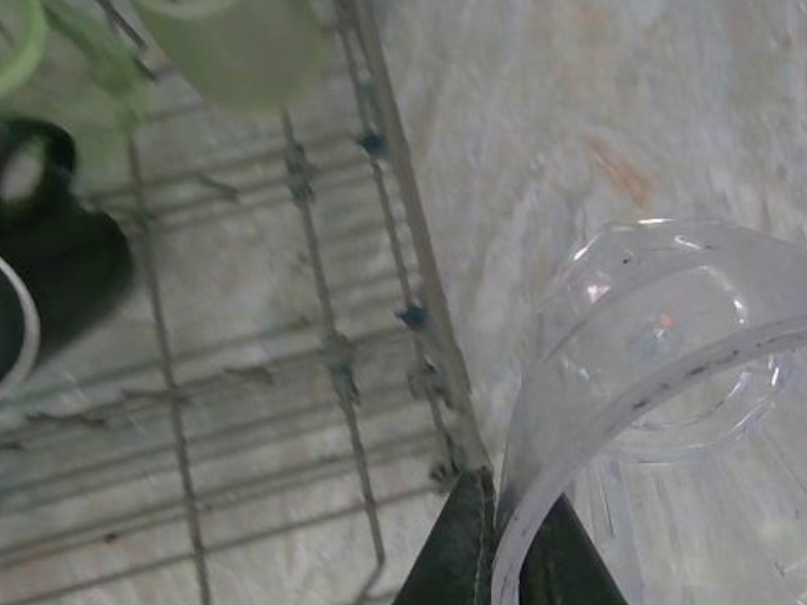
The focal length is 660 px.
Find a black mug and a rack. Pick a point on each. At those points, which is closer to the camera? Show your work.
Black mug: at (40, 261), depth ≈ 27.5 cm
Rack: at (208, 487), depth ≈ 36.1 cm
Compare the depths: 27.5 < 36.1
Closer to the camera: black mug
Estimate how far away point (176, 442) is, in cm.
36.6
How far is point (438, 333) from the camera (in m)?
0.382
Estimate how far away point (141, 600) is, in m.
0.348
